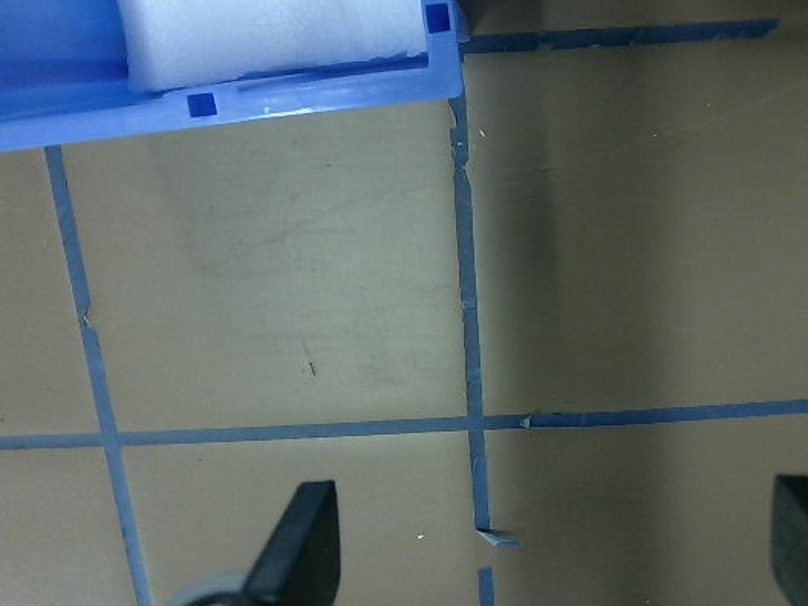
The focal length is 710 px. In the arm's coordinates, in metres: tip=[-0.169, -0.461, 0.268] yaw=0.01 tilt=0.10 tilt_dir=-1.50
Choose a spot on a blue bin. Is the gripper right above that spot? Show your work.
Blue bin: pixel (63, 46)
Going straight down, the gripper lands at: (513, 239)
Gap right in the picture ≈ -0.213 m
Gap up in the picture ≈ 0.115 m
Picture right, in the arm's axes = (cos(yaw), sin(yaw)) = (cos(0.01), sin(0.01)) = (1.000, 0.010)
Picture up, in the arm's axes = (-sin(yaw), cos(yaw)) = (-0.010, 1.000)
Move = gap right · picture right + gap up · picture up = -0.213 · (1.000, 0.010) + 0.115 · (-0.010, 1.000) = (-0.214, 0.113) m
Target = tip + move = (-0.169, -0.461) + (-0.214, 0.113) = (-0.383, -0.348) m
Distance to move = √((-0.214)² + 0.113²) = 0.242 m
Lined up (within 0.02 m)? 0.242 ≥ 0.02, so no
